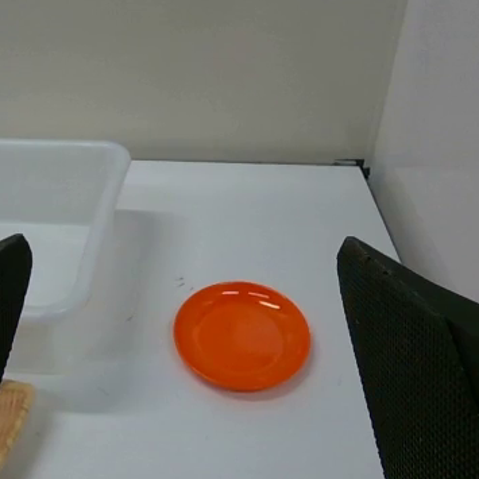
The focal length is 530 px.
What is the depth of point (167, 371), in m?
0.56
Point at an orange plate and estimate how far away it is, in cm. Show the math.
Location: (240, 333)
Edges: (174, 335), (309, 335)
Size in the image = 309 - 174 = 135 px
Physical size ~ 15.0 cm
Depth = focal length * physical size / size in the image = 530 * 15.0 / 135 = 58.9 cm
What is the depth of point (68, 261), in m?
0.69
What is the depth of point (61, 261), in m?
0.69
